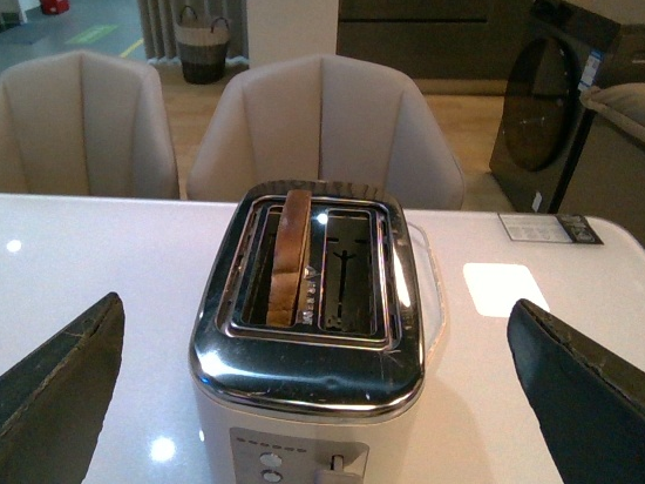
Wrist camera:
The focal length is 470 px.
How far in front of the tool tip does the toaster near (x=306, y=355) sit along the approach axis, ignoring sideways offset in inches? Tell me briefly.

5.1 inches forward.

After a 3.7 inches push forward along its pointing axis, is the end effector still shy of the brown wholemeal bread slice near (x=291, y=242)? (Y/N)

Y.

Given the wrist camera frame, should the end effector be moved up or down to point directly at the toaster near (x=306, y=355)? Tell me briefly.

Down, toward the toaster near (x=306, y=355).

